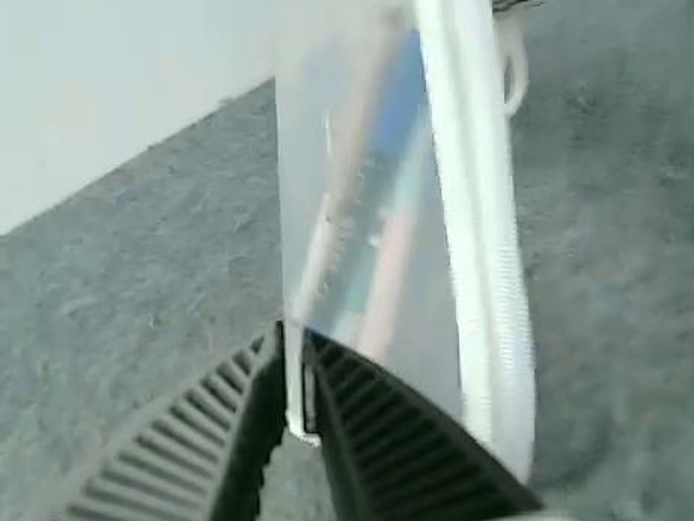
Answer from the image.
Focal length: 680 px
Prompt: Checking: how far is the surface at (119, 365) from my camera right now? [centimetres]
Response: approximately 33.7 cm

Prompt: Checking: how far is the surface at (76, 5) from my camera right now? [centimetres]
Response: approximately 44.9 cm

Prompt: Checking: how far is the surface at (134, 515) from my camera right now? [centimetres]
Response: approximately 8.4 cm

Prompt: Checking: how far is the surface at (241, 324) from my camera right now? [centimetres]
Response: approximately 33.8 cm

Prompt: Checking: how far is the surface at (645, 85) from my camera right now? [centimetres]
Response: approximately 34.7 cm

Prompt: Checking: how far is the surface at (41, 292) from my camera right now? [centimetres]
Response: approximately 38.9 cm

